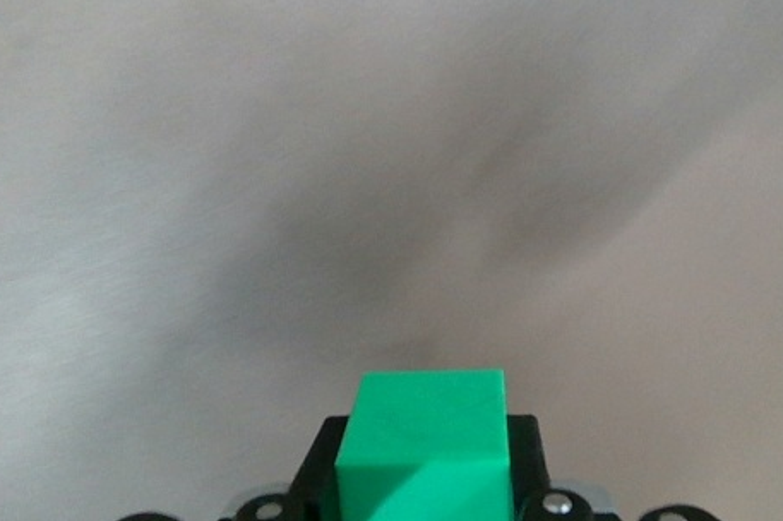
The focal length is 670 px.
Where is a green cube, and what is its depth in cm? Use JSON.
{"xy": [424, 484], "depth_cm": 13.1}
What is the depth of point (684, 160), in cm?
21.7
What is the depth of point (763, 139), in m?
0.218
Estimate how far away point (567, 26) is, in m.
0.198
